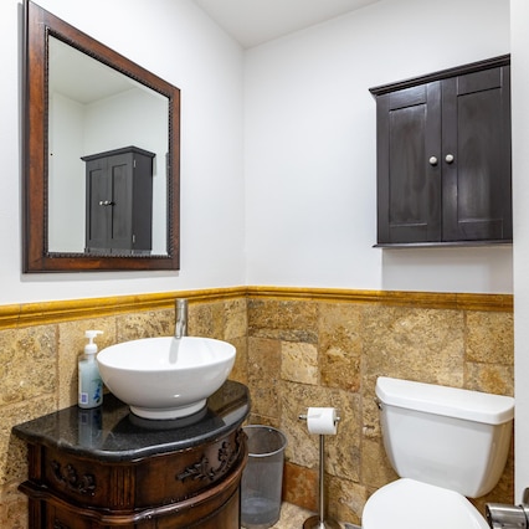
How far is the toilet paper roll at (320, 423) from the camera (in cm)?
171.7
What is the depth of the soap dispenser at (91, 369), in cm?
130.0
